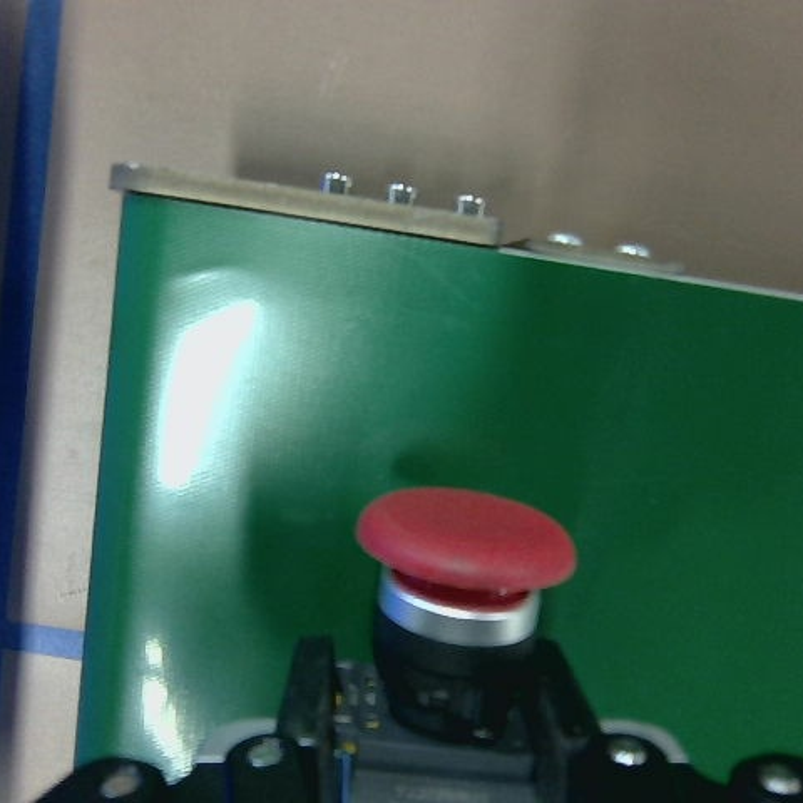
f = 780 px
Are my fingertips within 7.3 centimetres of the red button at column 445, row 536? yes
